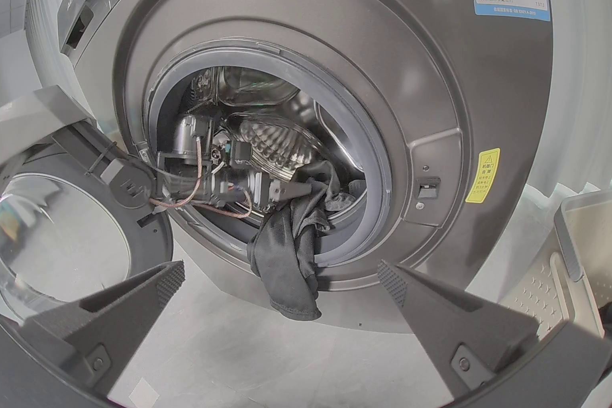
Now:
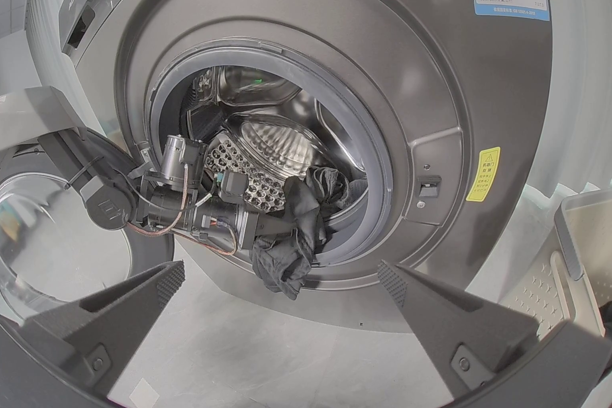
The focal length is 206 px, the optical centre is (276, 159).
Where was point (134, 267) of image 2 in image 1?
[133, 268]
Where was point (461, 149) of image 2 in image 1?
[461, 150]
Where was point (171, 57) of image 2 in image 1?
[169, 58]
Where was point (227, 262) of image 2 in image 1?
[225, 263]
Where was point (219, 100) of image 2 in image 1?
[218, 100]
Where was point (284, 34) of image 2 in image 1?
[282, 34]
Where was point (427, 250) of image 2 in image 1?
[427, 251]
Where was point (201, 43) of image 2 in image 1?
[200, 43]
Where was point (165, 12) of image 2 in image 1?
[163, 12]
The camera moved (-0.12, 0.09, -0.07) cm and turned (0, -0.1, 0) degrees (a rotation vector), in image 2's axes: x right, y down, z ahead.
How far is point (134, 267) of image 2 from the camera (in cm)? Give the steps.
Match in image 1: (133, 268)
Lens distortion: too large to triangulate
Estimated depth: about 31.4 cm
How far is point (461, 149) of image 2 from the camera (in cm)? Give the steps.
Match in image 1: (461, 150)
Lens distortion: too large to triangulate
Estimated depth: about 12.6 cm
